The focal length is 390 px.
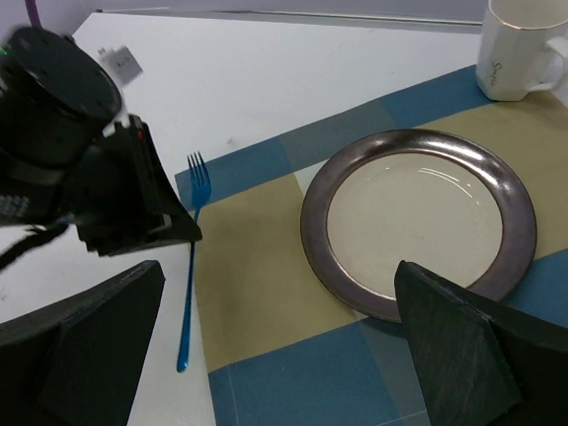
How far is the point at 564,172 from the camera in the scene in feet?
1.331

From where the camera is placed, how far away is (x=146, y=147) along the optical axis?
291mm

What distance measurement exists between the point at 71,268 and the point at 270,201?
26.7 centimetres

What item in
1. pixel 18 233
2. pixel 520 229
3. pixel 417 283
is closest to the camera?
pixel 417 283

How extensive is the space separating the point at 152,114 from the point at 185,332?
1.170 ft

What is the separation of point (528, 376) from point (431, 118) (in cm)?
45.4

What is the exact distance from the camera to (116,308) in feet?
0.353

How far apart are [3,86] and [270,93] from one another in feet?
1.412

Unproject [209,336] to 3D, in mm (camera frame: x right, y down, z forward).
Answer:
(-77, 127, 399)

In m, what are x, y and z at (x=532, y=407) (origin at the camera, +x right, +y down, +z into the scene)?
(0.043, 0.034, 0.068)

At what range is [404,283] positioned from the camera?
137mm

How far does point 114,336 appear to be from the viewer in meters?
0.106

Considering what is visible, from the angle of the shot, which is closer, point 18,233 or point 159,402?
point 159,402

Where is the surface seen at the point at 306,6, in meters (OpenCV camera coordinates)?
(0.038, -0.349, 0.656)

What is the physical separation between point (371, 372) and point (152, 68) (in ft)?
1.929

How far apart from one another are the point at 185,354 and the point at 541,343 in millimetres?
377

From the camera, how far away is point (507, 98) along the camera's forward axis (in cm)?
45.9

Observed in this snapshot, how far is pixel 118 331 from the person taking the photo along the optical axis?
109 mm

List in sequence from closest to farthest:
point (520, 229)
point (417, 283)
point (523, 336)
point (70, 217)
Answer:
1. point (523, 336)
2. point (417, 283)
3. point (70, 217)
4. point (520, 229)

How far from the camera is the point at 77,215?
249 millimetres

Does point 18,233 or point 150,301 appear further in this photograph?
point 18,233

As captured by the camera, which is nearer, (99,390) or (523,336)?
(523,336)

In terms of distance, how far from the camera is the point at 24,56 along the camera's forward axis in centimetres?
16.4
